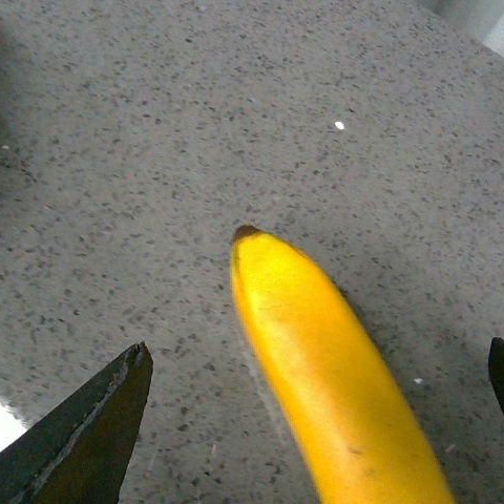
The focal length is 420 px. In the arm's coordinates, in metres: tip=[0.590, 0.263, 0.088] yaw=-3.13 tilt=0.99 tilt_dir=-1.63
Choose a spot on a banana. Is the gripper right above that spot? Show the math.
Banana: pixel (326, 368)
Where the gripper would land: (295, 365)
Error right in the image ≈ 0.008 m
Error up in the image ≈ -0.001 m
Image right, in the arm's axes = (cos(yaw), sin(yaw)) = (cos(-3.13), sin(-3.13)) = (-1.000, -0.012)
Image up, in the arm's axes = (-sin(yaw), cos(yaw)) = (0.012, -1.000)
Move = error right * image right + error up * image up = 0.008 * (-1.000, -0.012) + (-0.001) * (0.012, -1.000) = (-0.008, 0.001) m
New position = tip + move = (0.590, 0.263) + (-0.008, 0.001) = (0.582, 0.264) m
Distance to move = sqrt((-0.008)^2 + 0.001^2) = 0.008 m
Lined up (within 0.02 m)? 0.008 < 0.02, so yes
